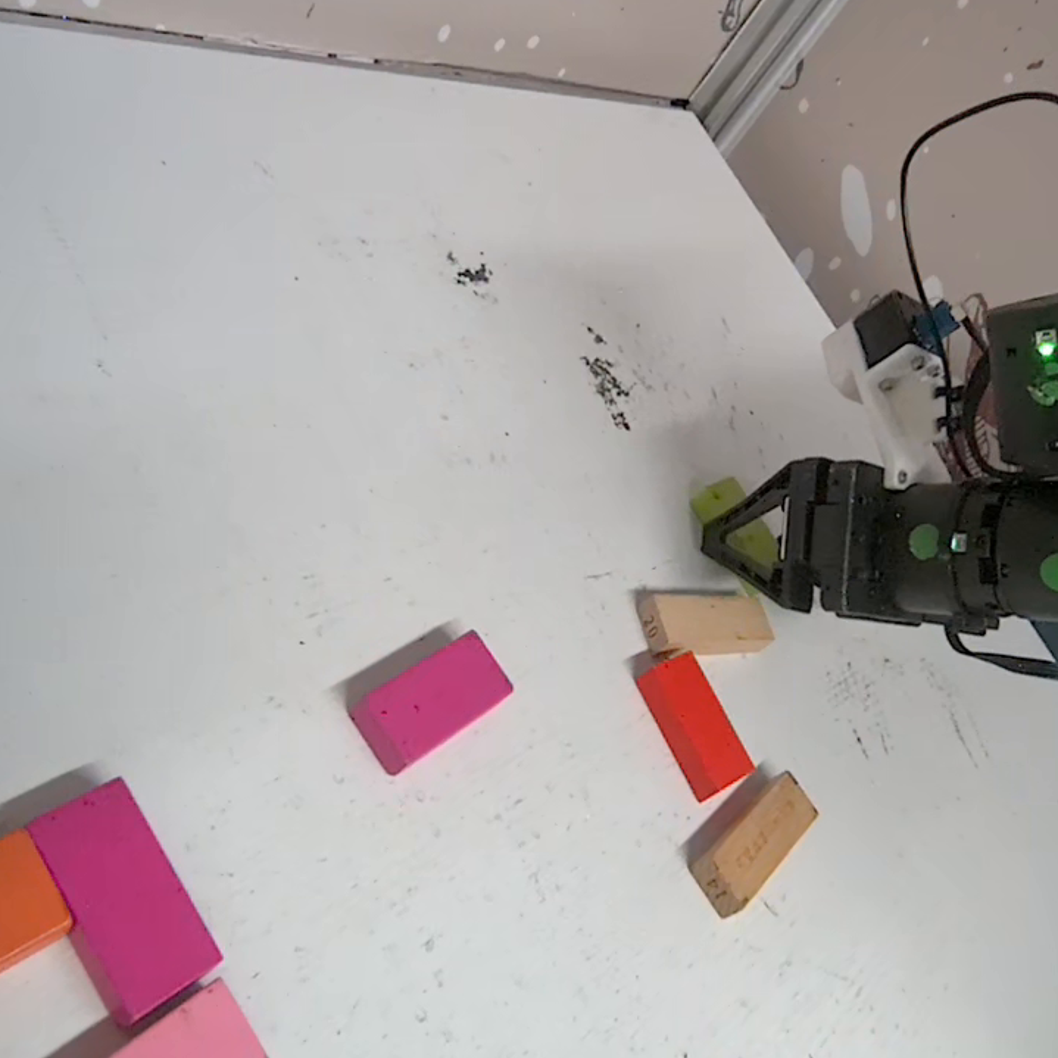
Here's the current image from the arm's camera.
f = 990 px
The magenta block seen at (149, 951) has a depth from the camera of 27.7 centimeters.
